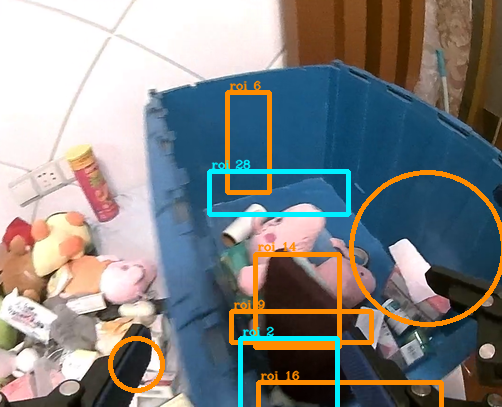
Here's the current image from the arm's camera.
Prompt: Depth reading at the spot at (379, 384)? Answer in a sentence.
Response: From the lens, the spot at (379, 384) is about 0.068 m away.

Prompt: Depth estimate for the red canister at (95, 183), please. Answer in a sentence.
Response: The red canister at (95, 183) appears at a camera distance of 0.630 m.

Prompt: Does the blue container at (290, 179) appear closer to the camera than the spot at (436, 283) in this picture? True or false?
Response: false

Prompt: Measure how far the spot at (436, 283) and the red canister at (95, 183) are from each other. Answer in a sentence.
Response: The direct distance between the spot at (436, 283) and the red canister at (95, 183) works out to 0.695 m.

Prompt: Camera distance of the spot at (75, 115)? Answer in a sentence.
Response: From where the picture was taken, the spot at (75, 115) is about 0.627 m away.

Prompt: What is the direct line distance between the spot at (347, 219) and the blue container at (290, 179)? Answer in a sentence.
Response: The segment joining the spot at (347, 219) and the blue container at (290, 179) has a length of 0.176 m.

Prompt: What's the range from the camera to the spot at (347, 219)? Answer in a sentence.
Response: Looking through the camera, the spot at (347, 219) is about 0.620 m away.

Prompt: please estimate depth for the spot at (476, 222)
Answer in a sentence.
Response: In this image, the depth of the spot at (476, 222) is roughly 0.317 m.

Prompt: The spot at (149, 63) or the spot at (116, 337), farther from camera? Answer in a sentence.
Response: Of the two, the spot at (149, 63) and the spot at (116, 337), the farther is the spot at (149, 63).

